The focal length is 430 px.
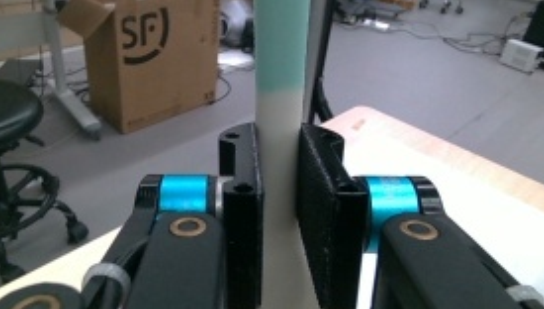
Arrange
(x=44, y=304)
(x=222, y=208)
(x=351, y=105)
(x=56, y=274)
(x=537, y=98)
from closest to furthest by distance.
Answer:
(x=44, y=304) < (x=222, y=208) < (x=56, y=274) < (x=351, y=105) < (x=537, y=98)

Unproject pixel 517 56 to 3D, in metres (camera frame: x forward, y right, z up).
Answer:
(2.959, 1.618, 0.652)

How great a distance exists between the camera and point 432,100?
2.436 meters

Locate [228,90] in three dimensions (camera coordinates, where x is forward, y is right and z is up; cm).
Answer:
(226.9, -23.6, 34.3)

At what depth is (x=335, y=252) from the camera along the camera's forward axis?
78 mm

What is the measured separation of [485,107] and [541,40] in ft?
3.096

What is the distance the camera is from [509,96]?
8.452ft

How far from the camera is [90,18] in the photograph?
1541mm

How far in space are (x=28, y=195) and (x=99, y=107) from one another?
0.637 meters

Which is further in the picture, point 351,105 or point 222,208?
point 351,105

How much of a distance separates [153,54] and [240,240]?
176.3 cm

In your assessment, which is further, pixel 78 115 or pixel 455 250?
pixel 78 115

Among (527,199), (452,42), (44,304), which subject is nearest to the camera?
(44,304)

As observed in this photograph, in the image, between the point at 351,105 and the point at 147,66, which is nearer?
the point at 147,66

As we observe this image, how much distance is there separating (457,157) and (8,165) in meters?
1.283

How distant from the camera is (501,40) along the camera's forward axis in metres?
3.429

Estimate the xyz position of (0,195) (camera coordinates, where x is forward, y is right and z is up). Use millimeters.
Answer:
(1153, -767, -116)

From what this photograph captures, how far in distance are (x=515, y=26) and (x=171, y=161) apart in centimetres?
324.5

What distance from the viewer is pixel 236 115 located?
2052 mm

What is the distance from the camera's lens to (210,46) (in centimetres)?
193.8

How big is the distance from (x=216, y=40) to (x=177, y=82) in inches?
10.57

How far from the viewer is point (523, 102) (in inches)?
99.41

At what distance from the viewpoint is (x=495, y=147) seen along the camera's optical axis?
2063mm
